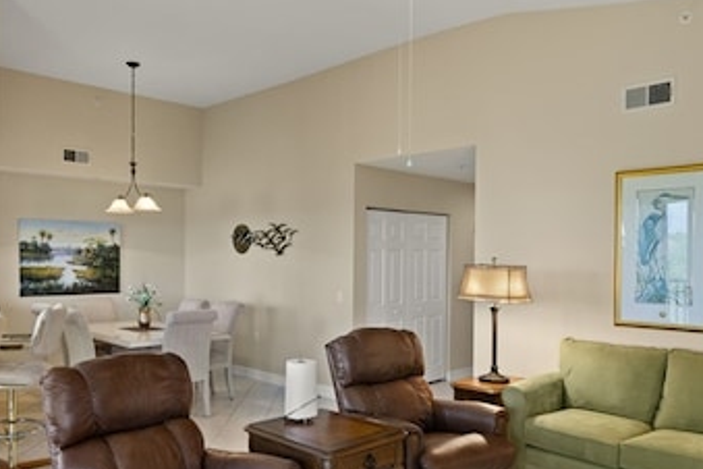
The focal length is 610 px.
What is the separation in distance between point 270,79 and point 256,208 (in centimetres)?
155

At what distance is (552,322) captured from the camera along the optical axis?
15.7ft

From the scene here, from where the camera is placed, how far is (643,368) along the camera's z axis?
4.07 m

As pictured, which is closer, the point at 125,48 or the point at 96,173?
the point at 125,48

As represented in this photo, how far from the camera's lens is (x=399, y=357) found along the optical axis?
399 cm

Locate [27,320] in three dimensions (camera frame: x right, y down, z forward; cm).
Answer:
(-382, 102, 699)

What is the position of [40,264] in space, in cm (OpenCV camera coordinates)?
(-373, 37, 714)

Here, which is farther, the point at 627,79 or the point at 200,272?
the point at 200,272

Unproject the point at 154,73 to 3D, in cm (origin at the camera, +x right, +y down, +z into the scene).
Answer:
(-220, -178, 677)

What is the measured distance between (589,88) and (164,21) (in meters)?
3.50

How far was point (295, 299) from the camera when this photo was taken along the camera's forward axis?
6977mm

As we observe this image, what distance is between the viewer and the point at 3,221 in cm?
689

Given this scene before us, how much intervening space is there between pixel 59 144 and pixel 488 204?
4.94 m

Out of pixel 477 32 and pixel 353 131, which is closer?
pixel 477 32

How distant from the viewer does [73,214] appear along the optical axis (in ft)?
24.5

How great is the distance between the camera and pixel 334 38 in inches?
225

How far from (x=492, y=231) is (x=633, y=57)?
65.1 inches

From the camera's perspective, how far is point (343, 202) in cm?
648

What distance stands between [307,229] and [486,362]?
2.60 m

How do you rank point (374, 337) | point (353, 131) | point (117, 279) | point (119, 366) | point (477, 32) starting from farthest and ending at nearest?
point (117, 279) → point (353, 131) → point (477, 32) → point (374, 337) → point (119, 366)

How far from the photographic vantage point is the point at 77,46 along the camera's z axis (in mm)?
5888

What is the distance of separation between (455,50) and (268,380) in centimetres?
429

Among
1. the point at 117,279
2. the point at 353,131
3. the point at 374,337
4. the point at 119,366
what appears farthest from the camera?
the point at 117,279
